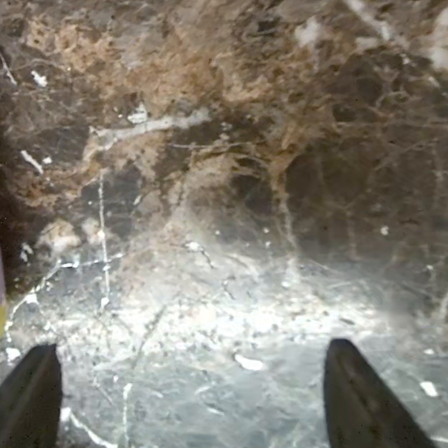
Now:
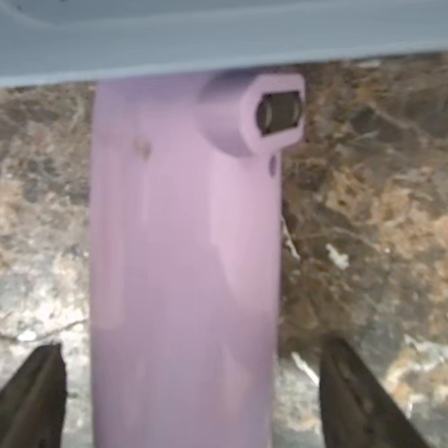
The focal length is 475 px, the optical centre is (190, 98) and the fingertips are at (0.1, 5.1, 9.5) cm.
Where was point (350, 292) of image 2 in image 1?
[51, 102]
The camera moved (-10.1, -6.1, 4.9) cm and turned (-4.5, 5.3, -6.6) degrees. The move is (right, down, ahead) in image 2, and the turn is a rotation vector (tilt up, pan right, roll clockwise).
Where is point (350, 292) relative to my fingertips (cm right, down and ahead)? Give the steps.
Same point in image 1: (51, 102)
Lens distortion: small
Without the rotation = (51, 102) rotated by (4.5, -5.3, 6.6) degrees = (4, 45)
Parallax in x = 4 - 350 = -346 px
Pixels from centre = 4 - 190 = -186 px
Depth = (focal length * move right - pixels from centre * move ahead) / parallax = (475 * (-10.1) - (-186) * 4.9) / (-346) = (-4797.5 - (-911.4)) / (-346) = -3886.1 / (-346) = 11.2 cm
Right of the camera ≈ 3.8 cm
Down from the camera ≈ 4.3 cm
From the fingertips = (right, down, depth) - fingertips = (3.8, 4.3, 11.2) - (0.1, 5.1, 9.5) = (3.7, -0.8, 1.7) cm
If I closed now, would that point be between the fingertips? no
